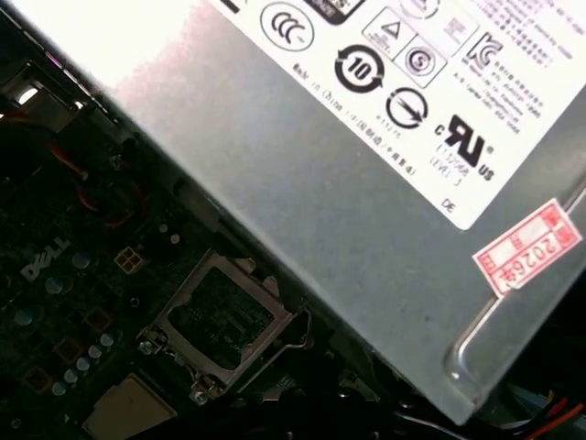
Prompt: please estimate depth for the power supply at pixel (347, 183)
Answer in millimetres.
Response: 47 millimetres.

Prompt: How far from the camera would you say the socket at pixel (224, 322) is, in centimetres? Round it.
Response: 18 centimetres.

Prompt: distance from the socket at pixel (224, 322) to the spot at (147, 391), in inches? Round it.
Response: 2 inches.

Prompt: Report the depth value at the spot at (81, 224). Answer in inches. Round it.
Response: 7 inches.

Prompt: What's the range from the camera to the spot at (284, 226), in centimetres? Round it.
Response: 5 centimetres.

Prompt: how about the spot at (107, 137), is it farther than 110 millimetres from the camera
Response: Yes.

